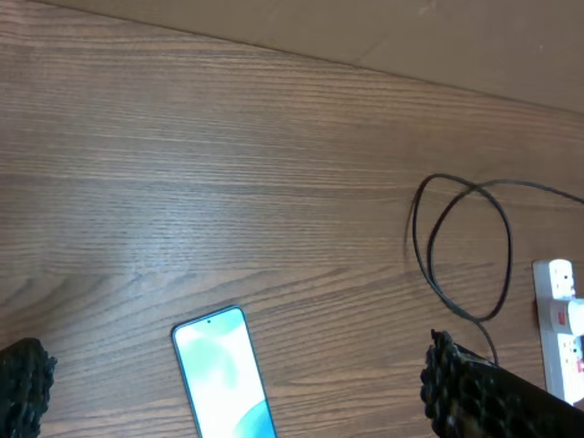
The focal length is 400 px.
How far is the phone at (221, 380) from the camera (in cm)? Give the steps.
True size ~ 7.3 cm
Edges: (186, 390), (257, 371)
Apparent size = sqrt((257 - 186)**2 + (390 - 371)**2) = 73 px
Depth = focal length * true size / apparent size = 400 * 7.3 / 73 = 40.0 cm
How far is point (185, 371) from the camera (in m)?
0.38
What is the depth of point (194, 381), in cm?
38.1
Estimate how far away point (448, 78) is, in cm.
55.7
